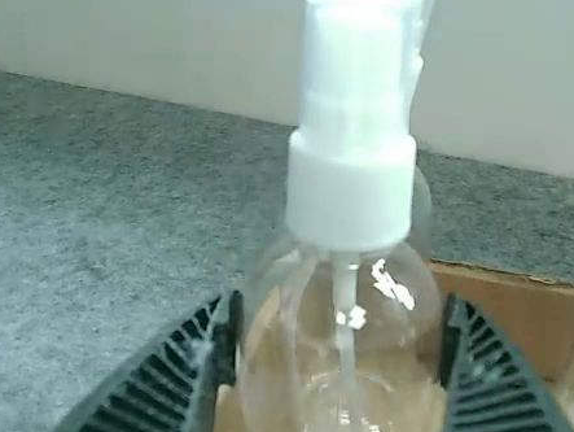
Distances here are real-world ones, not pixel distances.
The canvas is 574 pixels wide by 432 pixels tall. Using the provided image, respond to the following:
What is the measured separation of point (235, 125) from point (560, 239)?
0.758ft

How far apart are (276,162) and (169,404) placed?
27.6 centimetres

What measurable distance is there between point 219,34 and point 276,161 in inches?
4.56

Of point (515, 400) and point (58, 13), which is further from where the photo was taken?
point (58, 13)

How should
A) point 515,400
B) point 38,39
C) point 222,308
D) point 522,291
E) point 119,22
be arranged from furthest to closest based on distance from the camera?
point 38,39
point 119,22
point 522,291
point 222,308
point 515,400

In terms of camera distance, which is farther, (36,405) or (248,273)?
(248,273)

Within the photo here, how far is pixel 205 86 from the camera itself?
0.445m

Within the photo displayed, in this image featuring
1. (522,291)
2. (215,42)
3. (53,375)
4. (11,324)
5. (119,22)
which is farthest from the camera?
(119,22)

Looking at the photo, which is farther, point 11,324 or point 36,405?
point 11,324

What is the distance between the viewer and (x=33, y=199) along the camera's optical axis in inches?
13.23

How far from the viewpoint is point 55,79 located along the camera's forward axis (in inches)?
20.61

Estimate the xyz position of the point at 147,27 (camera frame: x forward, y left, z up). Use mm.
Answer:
(446, 106, 143)

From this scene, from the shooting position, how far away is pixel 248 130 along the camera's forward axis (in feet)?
1.335

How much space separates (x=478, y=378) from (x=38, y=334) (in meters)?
0.194

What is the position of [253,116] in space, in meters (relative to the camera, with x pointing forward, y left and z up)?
(0.436, 0.025, 0.075)

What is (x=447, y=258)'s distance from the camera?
0.270 metres

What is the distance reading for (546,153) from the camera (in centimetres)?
33.9

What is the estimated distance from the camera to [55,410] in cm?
20.6

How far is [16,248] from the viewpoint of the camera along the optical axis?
294 millimetres

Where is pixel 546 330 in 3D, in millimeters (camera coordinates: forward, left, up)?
(193, -86, -38)

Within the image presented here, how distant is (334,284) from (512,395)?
1.36 inches

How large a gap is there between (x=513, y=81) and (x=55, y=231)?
0.867 feet

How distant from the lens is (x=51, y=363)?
225 millimetres
